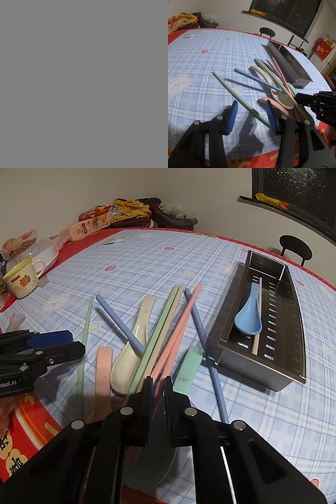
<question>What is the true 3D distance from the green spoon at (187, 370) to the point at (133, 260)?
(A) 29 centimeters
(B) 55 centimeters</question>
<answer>A</answer>
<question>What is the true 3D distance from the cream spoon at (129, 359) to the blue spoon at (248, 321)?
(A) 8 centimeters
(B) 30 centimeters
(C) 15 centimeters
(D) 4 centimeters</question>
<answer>C</answer>
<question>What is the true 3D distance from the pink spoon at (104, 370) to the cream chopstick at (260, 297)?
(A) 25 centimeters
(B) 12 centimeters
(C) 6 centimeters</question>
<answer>A</answer>
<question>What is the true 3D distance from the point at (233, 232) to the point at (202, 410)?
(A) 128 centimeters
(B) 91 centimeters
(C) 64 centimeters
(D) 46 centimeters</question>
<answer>A</answer>
